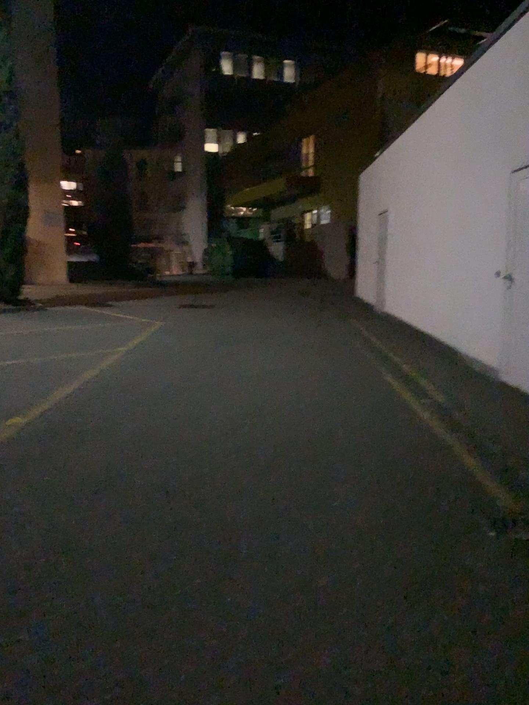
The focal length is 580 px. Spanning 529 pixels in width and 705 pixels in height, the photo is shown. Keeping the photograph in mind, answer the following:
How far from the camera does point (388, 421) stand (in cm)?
475

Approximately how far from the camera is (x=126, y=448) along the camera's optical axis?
3.98m

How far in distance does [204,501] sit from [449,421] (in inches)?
93.7

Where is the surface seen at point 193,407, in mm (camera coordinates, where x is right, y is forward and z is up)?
(-605, 4980, -539)

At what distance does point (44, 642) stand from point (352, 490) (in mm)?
1907

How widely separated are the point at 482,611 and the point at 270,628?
849 mm

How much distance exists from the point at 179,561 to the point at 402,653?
1.03 m

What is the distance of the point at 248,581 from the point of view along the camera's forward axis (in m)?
2.46

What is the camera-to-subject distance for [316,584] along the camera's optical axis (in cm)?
246

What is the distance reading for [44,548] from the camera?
2.69 meters

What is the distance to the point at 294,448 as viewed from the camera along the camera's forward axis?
4090 millimetres

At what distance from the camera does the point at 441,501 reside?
332 centimetres

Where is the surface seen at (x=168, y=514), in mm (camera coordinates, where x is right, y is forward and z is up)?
(-498, 3031, -889)

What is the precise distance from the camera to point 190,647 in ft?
6.72

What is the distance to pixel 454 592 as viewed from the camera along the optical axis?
2.43 metres

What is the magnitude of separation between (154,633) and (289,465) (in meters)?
1.78

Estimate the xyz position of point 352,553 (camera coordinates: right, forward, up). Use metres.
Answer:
(0.42, 2.74, -0.98)
